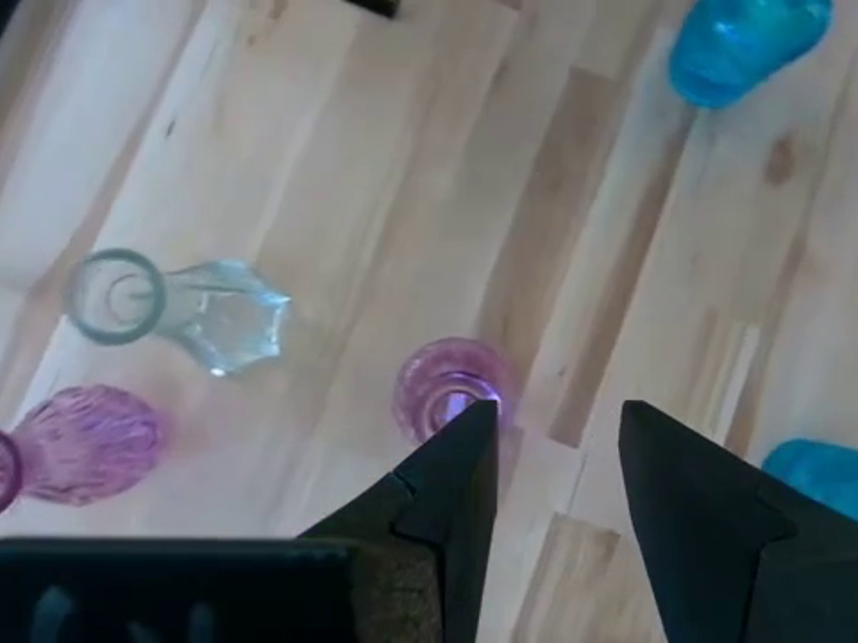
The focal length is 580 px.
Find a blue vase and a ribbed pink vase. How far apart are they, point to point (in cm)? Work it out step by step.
Blue vase: pixel (744, 36), depth ≈ 30.3 cm
Ribbed pink vase: pixel (79, 452), depth ≈ 26.5 cm
Offset in the image plane ≈ 38.6 cm
Depth offset = 30.3 − 26.5 = 3.8 cm
Straight-line distance = √(offset in the image plane² + depth offset²) = √(38.6² + 3.8²) = 38.8 cm
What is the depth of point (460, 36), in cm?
36.6
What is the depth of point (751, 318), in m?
0.373
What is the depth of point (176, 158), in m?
0.343
